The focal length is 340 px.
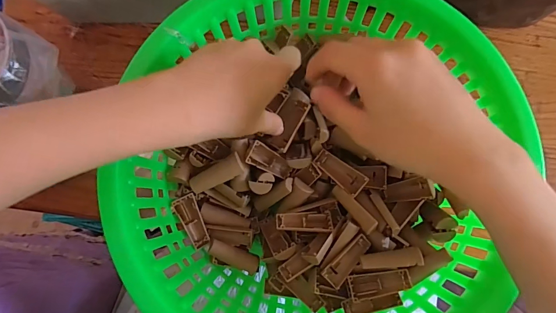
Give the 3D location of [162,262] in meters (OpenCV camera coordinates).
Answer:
(-0.091, 0.083, 0.271)

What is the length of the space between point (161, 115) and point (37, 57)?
0.181 m

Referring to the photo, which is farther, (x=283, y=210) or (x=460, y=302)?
(x=283, y=210)

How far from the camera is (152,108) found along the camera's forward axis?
7.83 inches

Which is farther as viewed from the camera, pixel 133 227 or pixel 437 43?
pixel 437 43

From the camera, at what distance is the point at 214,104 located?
0.217 m

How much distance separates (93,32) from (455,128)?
15.59 inches

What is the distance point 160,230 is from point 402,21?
275 mm

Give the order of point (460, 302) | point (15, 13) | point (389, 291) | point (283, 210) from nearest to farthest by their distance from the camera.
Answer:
point (460, 302), point (389, 291), point (283, 210), point (15, 13)

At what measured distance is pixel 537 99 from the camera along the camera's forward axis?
386mm

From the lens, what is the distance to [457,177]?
0.191 meters

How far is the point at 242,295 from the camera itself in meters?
0.312

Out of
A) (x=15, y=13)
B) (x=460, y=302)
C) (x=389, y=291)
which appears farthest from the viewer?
(x=15, y=13)

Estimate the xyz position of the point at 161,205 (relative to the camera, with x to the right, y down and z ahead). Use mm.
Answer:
(-102, 42, 301)

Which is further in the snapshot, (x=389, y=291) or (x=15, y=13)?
(x=15, y=13)

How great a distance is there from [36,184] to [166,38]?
0.468 feet

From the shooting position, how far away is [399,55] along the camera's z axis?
0.634 ft

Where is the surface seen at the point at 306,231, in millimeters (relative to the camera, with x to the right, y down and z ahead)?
(25, 67, 306)

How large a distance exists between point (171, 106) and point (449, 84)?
6.43 inches

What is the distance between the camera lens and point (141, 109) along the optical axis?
0.198 metres

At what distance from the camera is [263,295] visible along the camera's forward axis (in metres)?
0.327

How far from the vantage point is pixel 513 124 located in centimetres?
26.8

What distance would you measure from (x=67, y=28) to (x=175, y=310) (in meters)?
0.339
